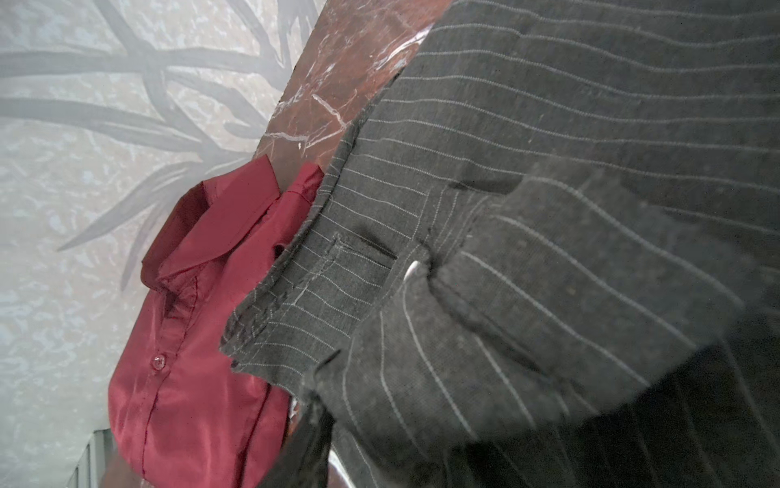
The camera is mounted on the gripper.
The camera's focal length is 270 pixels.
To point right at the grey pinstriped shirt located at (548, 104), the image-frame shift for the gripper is up.
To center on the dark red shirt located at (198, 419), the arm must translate left.
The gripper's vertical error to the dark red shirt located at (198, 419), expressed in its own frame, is 4 in down.
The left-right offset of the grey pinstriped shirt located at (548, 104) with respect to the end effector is 3 in right.
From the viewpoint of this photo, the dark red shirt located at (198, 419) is 8 in away.
